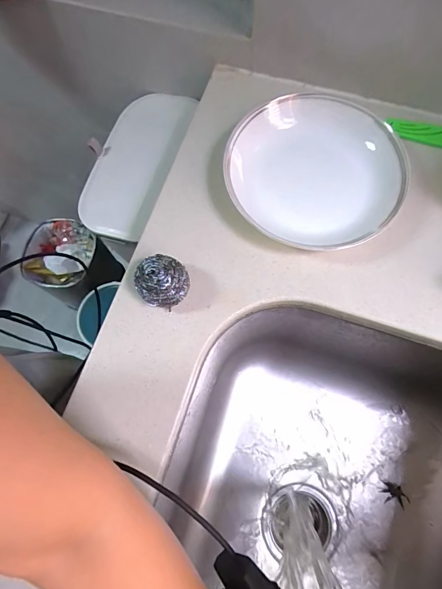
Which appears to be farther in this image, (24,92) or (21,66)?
(24,92)

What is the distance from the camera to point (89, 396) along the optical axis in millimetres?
352

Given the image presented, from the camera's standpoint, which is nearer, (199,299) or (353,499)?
(199,299)

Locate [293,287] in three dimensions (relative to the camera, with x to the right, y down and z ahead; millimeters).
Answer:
(81, -8, 379)

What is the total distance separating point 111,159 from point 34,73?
0.758 feet

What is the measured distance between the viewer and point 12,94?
68.3cm

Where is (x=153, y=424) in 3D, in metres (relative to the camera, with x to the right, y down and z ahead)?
(-0.067, 0.129, 0.339)

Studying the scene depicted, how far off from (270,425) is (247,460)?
0.066 metres

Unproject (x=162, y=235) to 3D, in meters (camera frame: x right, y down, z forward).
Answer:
(-0.069, -0.069, 0.401)

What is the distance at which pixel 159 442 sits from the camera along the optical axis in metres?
0.333

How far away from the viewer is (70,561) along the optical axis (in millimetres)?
198

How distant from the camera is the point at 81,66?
0.557 metres

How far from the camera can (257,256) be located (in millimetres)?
390

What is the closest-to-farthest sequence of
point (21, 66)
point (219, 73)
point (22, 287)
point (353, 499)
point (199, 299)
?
point (199, 299) → point (219, 73) → point (353, 499) → point (21, 66) → point (22, 287)

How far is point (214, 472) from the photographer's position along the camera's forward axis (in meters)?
0.533

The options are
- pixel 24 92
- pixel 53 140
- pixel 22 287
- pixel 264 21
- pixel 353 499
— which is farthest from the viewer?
pixel 22 287

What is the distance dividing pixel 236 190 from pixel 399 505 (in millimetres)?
527

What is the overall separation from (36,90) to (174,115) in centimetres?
33.0

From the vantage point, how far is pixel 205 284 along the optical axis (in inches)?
15.06

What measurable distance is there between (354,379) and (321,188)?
1.070 feet

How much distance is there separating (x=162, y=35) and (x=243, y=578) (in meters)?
0.615

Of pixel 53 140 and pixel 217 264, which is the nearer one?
pixel 217 264

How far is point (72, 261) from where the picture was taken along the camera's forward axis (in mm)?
979
